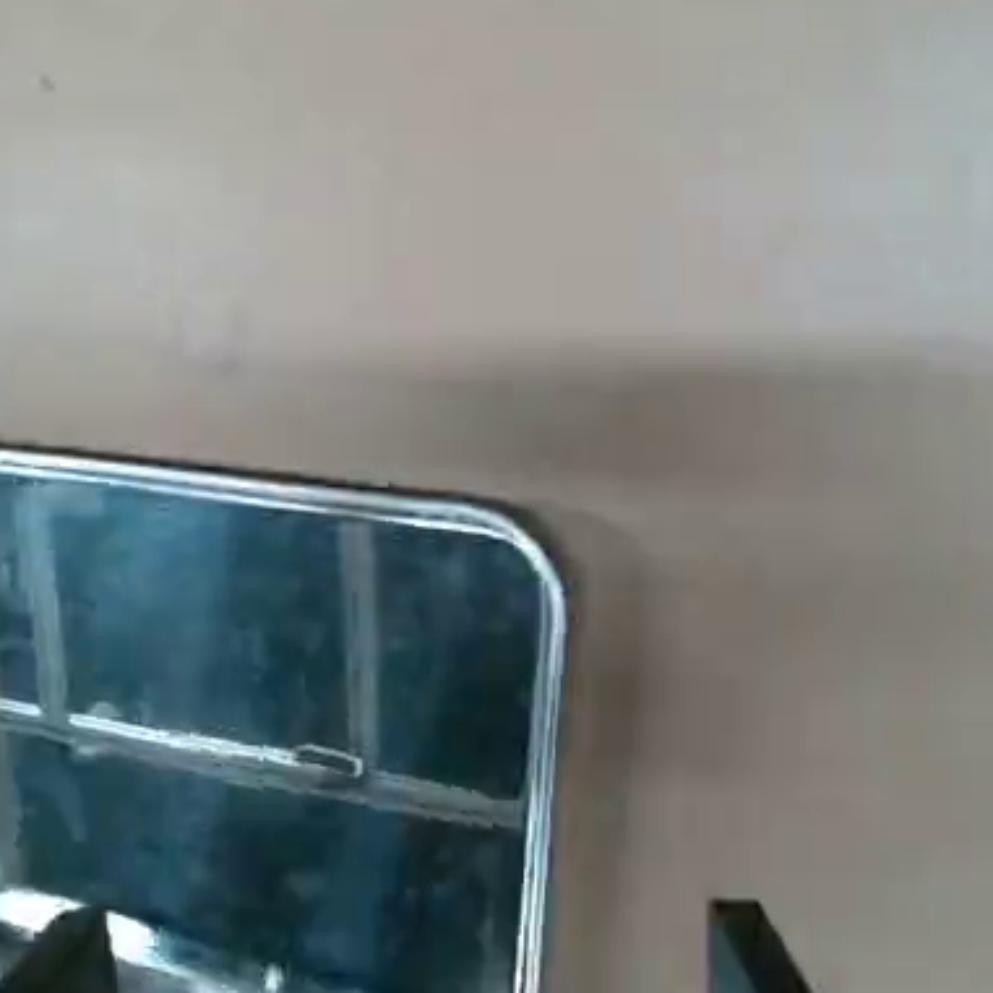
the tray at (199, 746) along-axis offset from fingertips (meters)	0.179
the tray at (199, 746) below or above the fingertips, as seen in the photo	above
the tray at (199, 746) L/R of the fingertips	left
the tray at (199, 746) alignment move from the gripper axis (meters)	left: 0.084, down: 0.031
